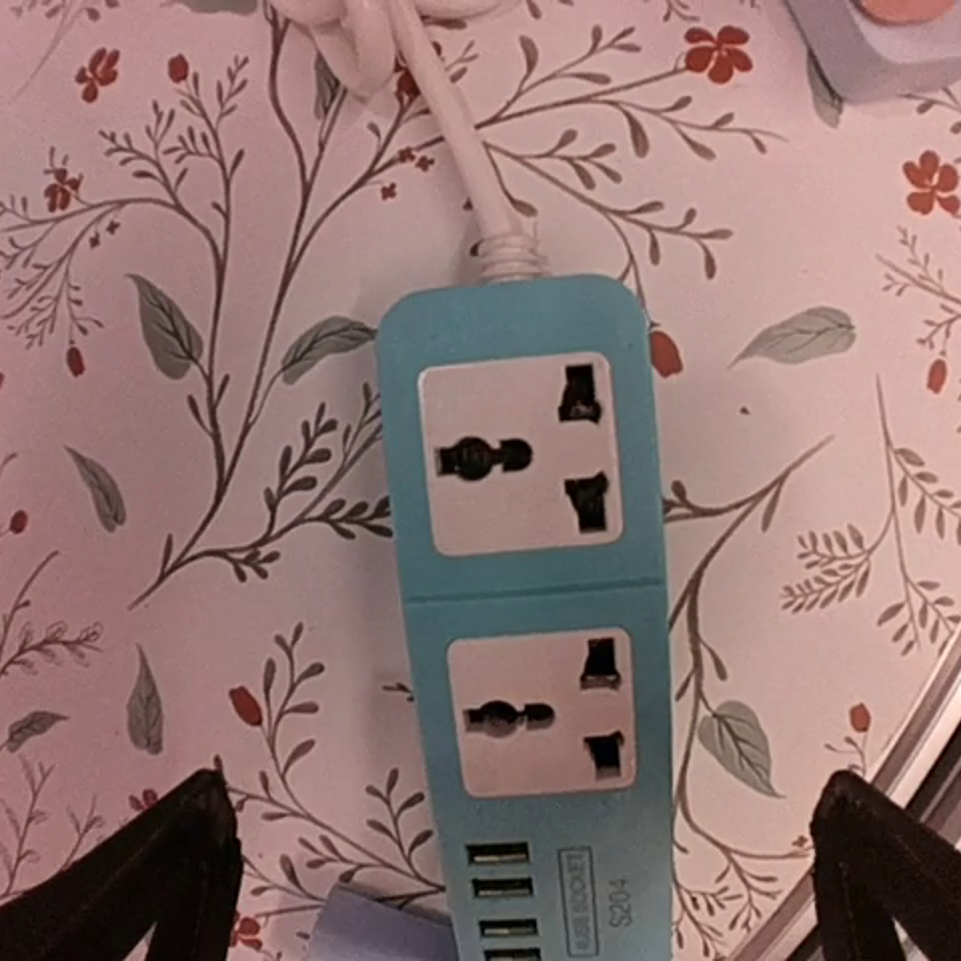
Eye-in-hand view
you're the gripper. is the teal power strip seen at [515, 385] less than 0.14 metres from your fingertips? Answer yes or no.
yes

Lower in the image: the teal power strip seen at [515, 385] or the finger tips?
the finger tips

